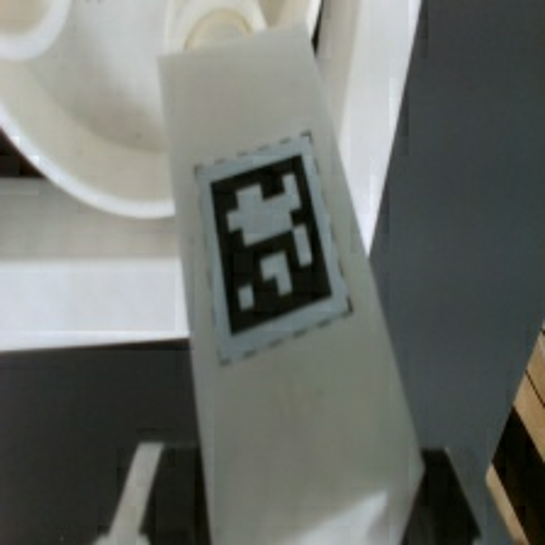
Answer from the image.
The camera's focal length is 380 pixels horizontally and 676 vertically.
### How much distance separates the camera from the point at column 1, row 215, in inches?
about 5.0in

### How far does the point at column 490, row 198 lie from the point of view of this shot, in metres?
about 0.197m

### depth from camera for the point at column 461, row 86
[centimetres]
about 17.0cm

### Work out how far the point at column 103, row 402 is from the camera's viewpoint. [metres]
about 0.183m

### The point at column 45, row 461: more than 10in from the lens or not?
no

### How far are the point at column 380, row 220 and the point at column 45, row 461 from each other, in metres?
about 0.175m

